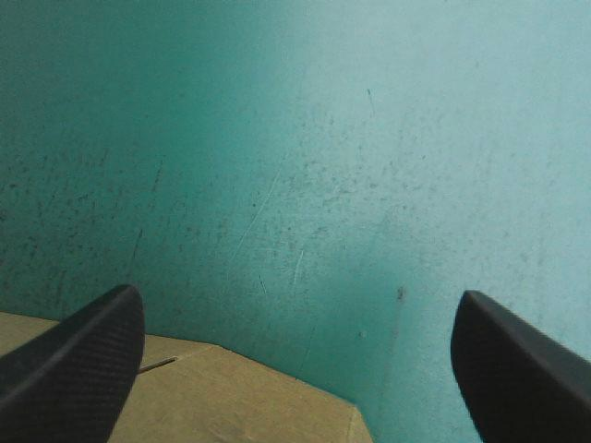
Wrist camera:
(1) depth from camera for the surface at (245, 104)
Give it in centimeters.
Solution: 34.5 centimeters
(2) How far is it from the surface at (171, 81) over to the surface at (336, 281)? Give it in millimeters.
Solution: 200 millimeters
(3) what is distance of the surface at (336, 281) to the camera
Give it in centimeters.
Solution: 31.4 centimeters
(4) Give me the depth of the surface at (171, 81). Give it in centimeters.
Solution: 35.9 centimeters
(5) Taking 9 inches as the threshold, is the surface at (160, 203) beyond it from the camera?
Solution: yes
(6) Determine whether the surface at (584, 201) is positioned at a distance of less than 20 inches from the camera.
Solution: yes
